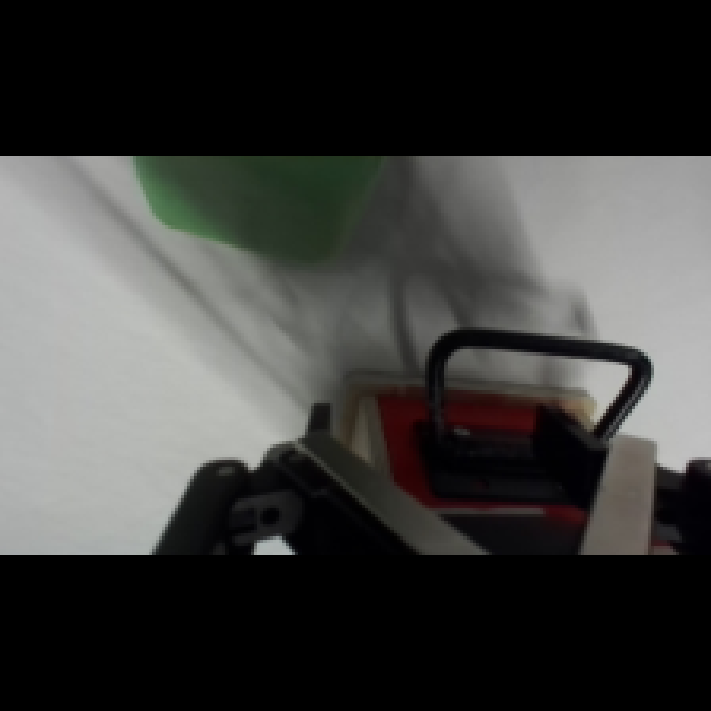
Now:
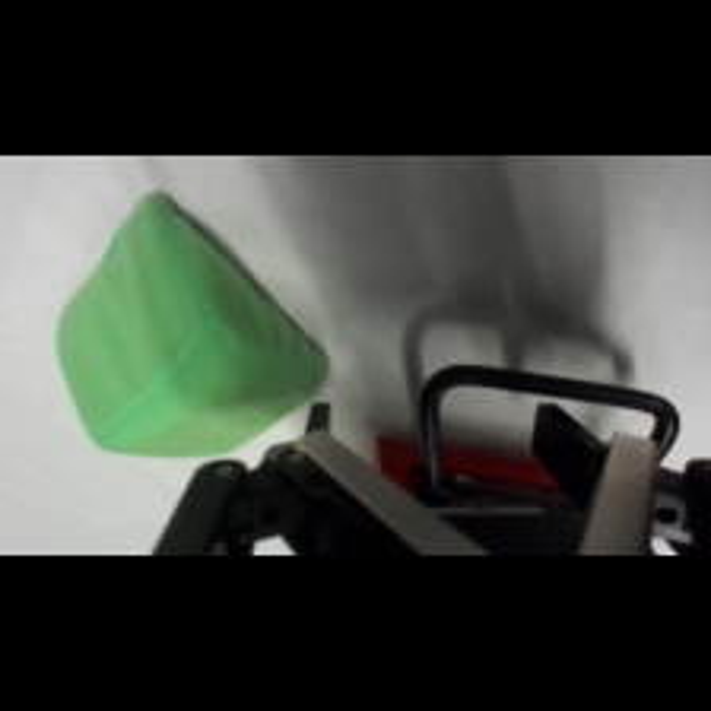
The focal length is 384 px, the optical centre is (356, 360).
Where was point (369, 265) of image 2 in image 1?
out of view
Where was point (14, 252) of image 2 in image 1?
out of view
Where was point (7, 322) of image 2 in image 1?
out of view
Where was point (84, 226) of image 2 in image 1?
out of view
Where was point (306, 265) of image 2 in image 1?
out of view
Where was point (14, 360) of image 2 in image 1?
out of view
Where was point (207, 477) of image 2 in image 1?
on the gripper
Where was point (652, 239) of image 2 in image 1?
out of view
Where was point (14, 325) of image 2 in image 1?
out of view
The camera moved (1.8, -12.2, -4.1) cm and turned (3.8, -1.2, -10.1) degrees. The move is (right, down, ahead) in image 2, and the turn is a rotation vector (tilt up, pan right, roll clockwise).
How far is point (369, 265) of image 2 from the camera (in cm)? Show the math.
In image 1: out of view, so can't triangulate
Depth by eye ~ 15.4 cm
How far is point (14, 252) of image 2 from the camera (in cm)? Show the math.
In image 1: out of view, so can't triangulate
Depth by eye ~ 15.5 cm
